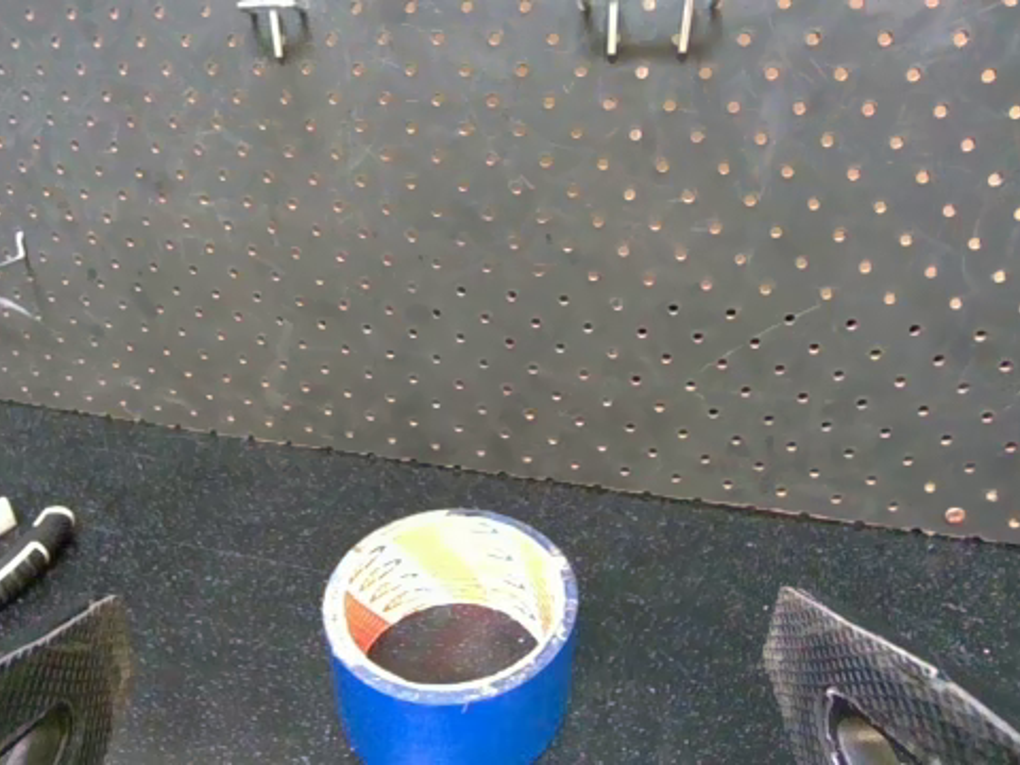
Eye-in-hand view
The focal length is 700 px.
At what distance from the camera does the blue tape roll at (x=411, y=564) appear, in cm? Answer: Approx. 28.1 cm
